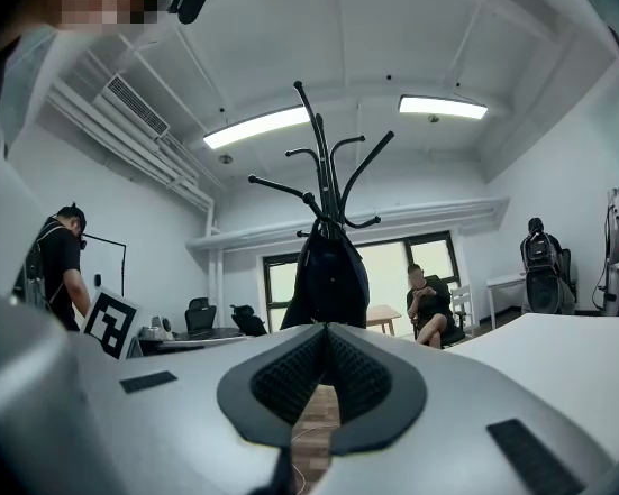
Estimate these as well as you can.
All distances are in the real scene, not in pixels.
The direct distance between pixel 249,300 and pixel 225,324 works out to 66.7 cm.
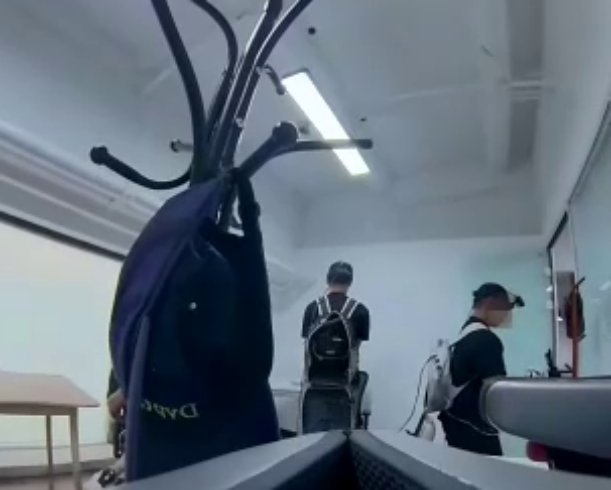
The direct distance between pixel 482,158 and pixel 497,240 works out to 100.0 cm.
